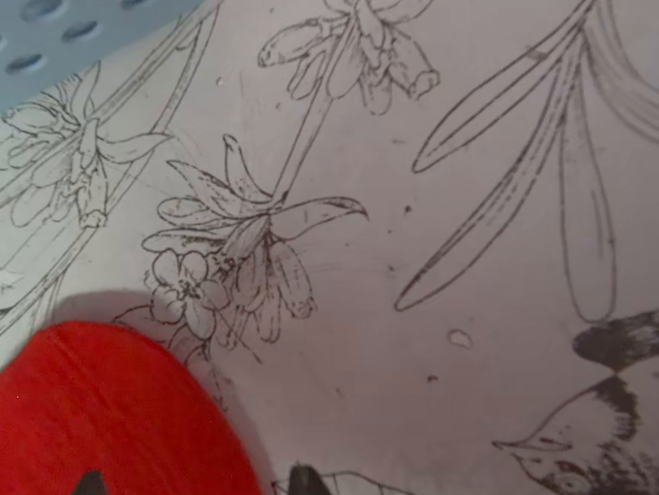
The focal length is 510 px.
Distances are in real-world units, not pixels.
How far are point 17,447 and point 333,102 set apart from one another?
0.116 metres

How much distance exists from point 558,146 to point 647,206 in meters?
0.020

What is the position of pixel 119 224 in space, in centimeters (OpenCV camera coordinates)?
(-5.5, -0.5, 12.4)

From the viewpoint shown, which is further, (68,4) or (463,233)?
(463,233)

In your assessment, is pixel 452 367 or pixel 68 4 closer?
pixel 68 4

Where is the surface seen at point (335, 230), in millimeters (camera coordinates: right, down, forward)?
(0, -4, 124)

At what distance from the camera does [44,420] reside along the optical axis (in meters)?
0.122

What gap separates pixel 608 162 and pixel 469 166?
0.087ft

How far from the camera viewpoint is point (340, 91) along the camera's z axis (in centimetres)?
12.3

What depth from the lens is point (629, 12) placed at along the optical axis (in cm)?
12.2

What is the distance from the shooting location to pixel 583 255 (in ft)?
0.409

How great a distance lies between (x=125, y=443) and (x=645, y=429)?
0.371 feet

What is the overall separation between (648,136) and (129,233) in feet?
0.379

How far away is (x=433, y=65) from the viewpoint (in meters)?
0.123

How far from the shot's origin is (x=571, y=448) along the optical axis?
12.7 centimetres

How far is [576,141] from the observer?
12.4cm

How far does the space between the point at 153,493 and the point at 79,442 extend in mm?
22

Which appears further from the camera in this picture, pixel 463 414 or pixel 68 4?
pixel 463 414

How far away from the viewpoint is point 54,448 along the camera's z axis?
12.3cm

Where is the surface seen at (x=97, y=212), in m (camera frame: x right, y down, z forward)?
(-0.061, -0.008, 0.123)

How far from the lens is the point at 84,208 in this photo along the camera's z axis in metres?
0.123
